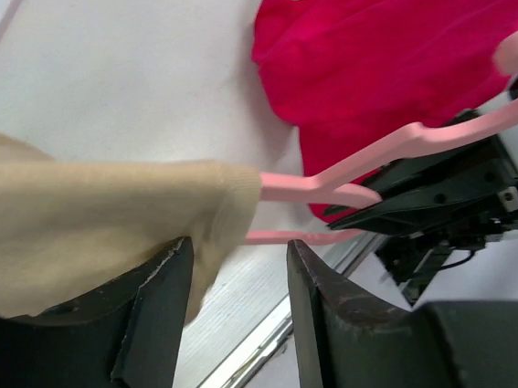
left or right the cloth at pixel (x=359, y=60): Right.
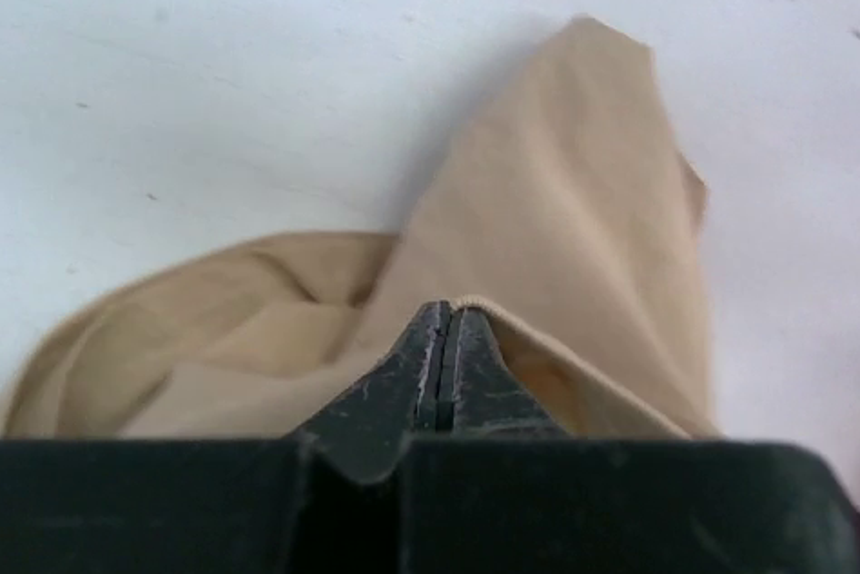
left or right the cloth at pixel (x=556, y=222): Right.
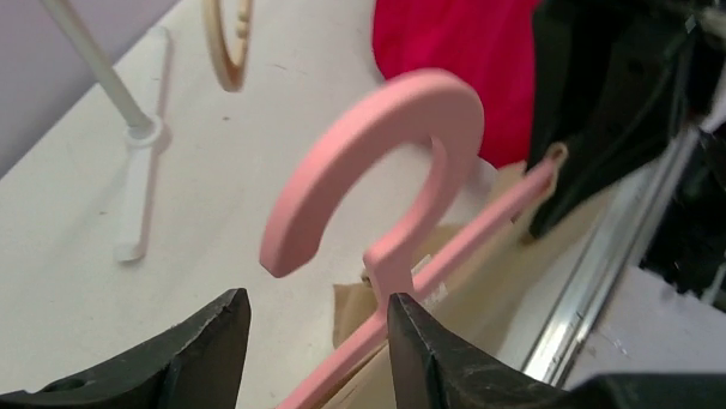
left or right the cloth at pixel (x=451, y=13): Right.
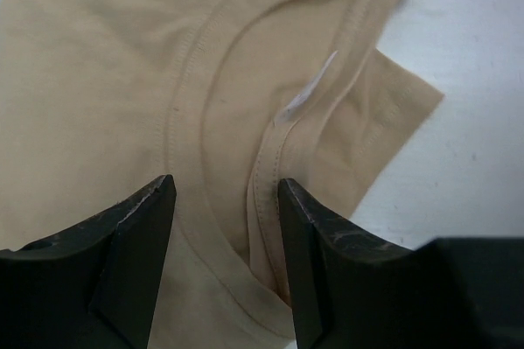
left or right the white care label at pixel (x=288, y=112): Right.
